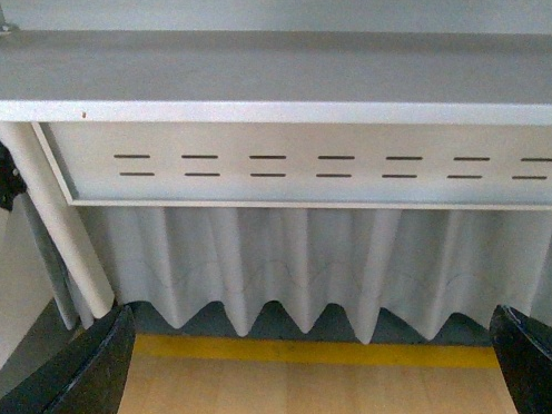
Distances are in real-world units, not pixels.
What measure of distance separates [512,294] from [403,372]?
22.6cm

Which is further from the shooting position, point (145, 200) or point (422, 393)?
point (422, 393)

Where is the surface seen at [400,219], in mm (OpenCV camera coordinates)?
(205, 21, 740)

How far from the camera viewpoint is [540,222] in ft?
2.399

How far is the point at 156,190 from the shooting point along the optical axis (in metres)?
0.607

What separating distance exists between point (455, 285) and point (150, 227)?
0.514m

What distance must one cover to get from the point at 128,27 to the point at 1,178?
0.792ft

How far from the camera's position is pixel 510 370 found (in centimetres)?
9.1

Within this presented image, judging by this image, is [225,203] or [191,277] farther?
[191,277]

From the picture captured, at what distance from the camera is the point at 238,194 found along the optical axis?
0.615m

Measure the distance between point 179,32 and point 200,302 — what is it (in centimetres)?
48.3

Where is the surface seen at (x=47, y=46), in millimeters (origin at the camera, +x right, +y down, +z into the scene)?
(-254, -179, 488)

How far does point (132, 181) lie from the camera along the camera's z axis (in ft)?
1.957

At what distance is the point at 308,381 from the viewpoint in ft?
2.484

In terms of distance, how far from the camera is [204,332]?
850 mm

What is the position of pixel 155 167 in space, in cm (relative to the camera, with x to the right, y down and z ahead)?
(-16.1, -5.2, 58.8)

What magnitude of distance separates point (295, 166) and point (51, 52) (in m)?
0.312

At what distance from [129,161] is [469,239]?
1.846 feet

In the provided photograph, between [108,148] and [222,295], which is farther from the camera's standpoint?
[222,295]

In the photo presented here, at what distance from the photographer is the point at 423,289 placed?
76.4 cm

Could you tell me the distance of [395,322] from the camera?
84.1cm
